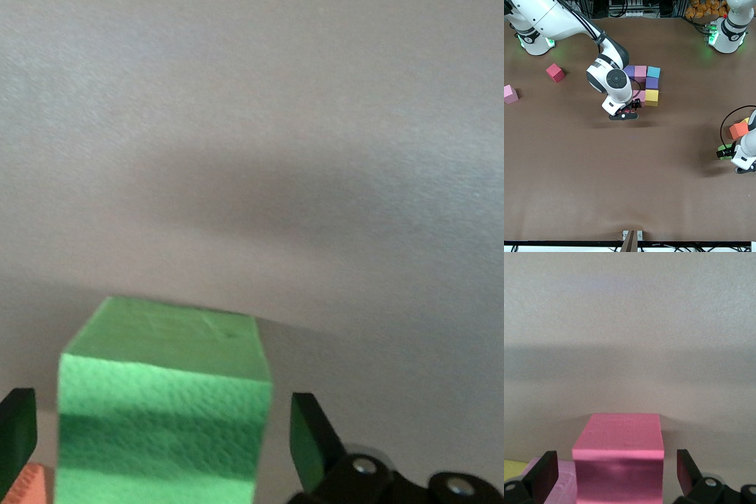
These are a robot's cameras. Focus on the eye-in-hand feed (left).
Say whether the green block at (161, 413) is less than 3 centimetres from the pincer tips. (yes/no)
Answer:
No.
